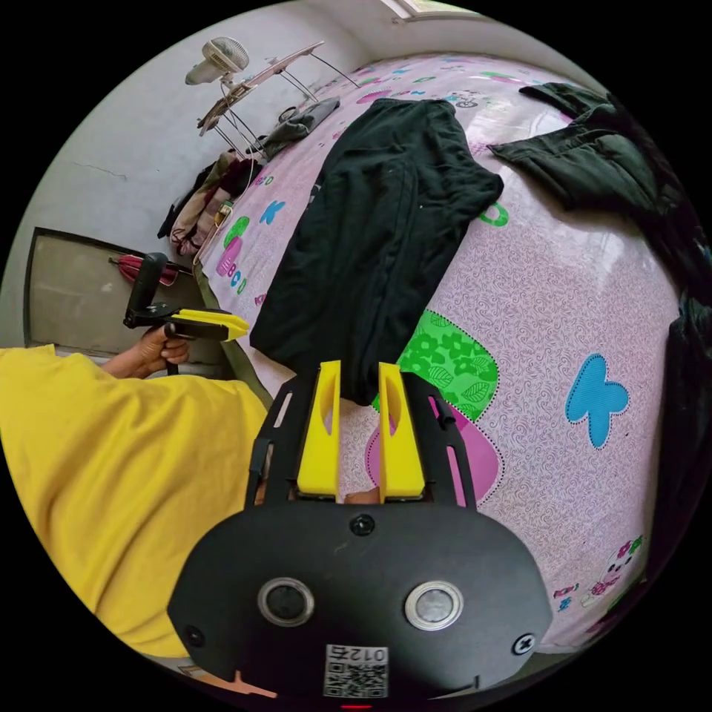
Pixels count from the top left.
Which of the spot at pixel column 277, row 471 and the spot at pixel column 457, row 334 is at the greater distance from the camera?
spot at pixel column 457, row 334
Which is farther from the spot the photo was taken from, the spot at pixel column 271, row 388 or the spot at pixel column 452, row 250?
spot at pixel column 271, row 388
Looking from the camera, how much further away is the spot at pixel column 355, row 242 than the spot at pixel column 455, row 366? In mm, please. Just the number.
55
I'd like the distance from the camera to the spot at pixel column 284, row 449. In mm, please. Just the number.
69
